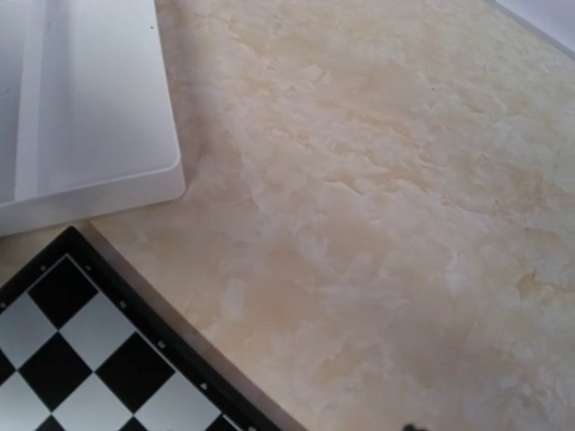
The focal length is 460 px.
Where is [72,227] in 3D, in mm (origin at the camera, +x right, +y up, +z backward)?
(-127, -7, -262)

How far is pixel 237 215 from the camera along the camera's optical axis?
28.8 cm

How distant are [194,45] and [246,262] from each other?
0.622 ft

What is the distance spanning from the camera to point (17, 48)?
0.345 m

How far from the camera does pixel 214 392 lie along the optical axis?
225 mm

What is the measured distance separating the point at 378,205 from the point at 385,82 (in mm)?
110

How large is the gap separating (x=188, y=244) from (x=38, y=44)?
23.2cm

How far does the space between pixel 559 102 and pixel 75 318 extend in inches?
15.72

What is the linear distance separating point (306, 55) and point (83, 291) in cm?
24.2

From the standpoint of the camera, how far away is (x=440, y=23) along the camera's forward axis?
382 millimetres

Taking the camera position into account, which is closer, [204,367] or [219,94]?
[204,367]

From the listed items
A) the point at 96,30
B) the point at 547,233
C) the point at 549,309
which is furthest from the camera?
the point at 96,30

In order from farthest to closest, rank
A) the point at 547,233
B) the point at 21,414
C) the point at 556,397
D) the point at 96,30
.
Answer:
the point at 96,30, the point at 547,233, the point at 556,397, the point at 21,414

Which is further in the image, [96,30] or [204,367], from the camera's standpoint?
[96,30]

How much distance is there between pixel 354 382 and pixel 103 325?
0.142 m

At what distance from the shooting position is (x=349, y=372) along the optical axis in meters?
0.249

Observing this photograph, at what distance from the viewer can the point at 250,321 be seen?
258mm

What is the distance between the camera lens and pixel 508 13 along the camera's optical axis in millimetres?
409

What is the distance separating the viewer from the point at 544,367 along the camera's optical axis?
0.828 feet

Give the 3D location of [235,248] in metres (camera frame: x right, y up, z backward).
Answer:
(-0.029, -0.020, -0.278)

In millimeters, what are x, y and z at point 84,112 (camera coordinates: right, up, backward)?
(-146, 76, -317)

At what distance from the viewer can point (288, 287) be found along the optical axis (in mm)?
269

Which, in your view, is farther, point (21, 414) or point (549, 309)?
point (549, 309)
